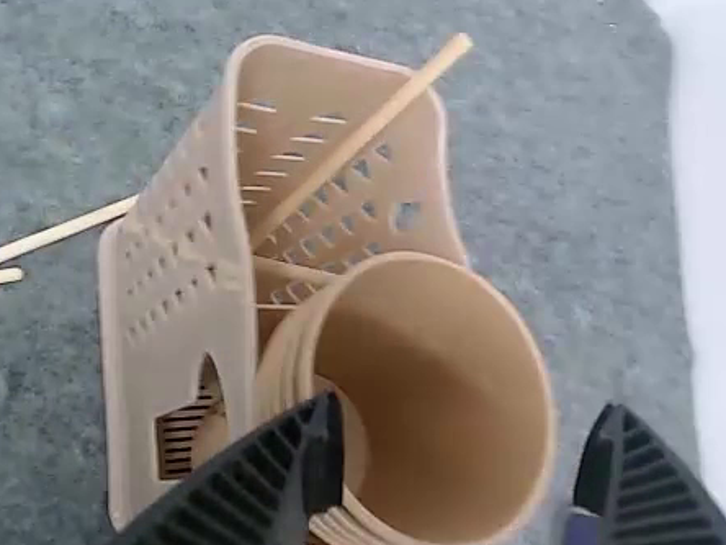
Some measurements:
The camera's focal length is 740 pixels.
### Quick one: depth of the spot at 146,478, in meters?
0.281 m.

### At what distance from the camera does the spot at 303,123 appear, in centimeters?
26.8 cm.

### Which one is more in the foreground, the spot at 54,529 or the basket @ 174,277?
The basket @ 174,277.

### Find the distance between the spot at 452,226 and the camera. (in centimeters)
25.0 cm.

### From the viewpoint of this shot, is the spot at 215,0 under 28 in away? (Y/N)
Y.

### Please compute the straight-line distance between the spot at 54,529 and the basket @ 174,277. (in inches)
4.7 in.

